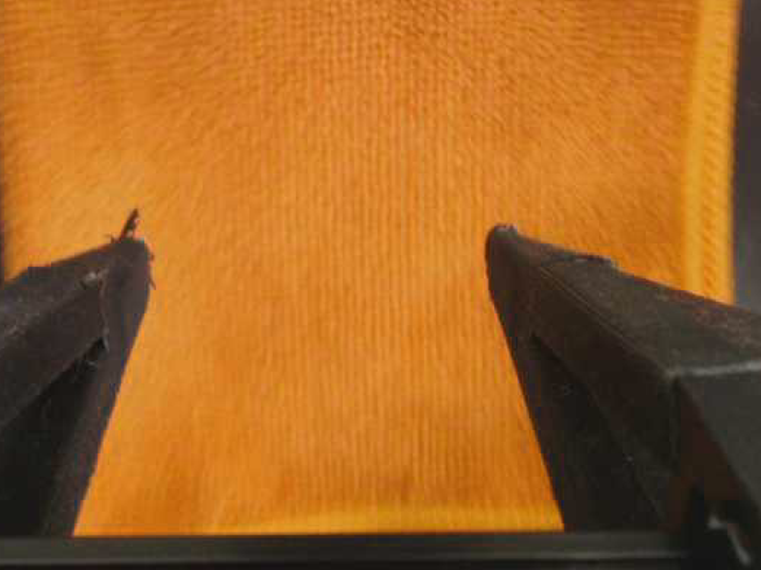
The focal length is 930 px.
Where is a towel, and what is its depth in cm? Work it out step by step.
Location: (340, 89)
Endpoints: (0, 202), (729, 202)
Span in the image = 729 − 0 = 729 px
True span ≈ 15.4 cm
Distance = focal length × true span / span in the image = 930 × 15.4 / 729 = 19.6 cm
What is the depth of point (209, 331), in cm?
20.0
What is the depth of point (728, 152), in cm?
19.4
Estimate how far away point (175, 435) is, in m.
0.204
